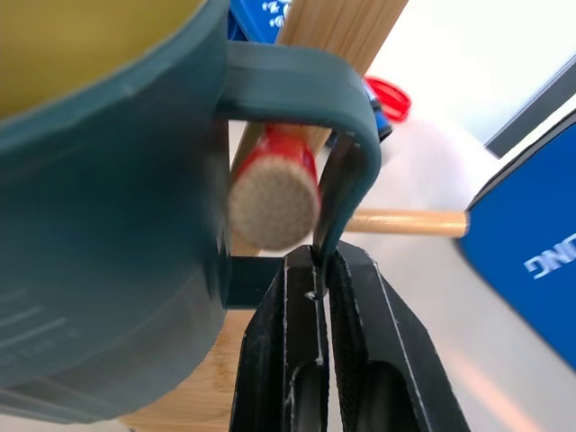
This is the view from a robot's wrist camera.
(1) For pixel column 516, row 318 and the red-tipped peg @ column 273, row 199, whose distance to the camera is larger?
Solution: pixel column 516, row 318
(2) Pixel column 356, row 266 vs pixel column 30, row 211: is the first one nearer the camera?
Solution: no
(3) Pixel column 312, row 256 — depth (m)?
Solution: ~0.082 m
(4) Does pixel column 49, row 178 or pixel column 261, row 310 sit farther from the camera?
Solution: pixel column 261, row 310
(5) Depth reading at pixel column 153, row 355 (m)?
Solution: ~0.080 m
